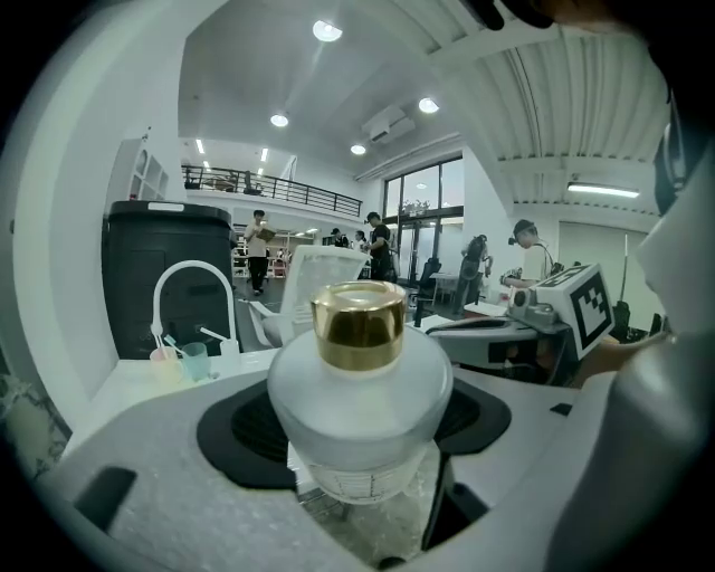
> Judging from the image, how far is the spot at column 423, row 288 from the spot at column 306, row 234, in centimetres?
443.8 cm.
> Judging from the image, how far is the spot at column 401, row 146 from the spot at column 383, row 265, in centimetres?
467.8 cm.
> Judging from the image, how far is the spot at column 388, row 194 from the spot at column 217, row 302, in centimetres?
685.4 cm.
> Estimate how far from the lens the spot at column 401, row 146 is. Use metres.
4.570 m.
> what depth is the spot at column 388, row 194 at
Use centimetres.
614.7 cm.
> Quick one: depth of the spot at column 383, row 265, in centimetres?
279.4 cm.
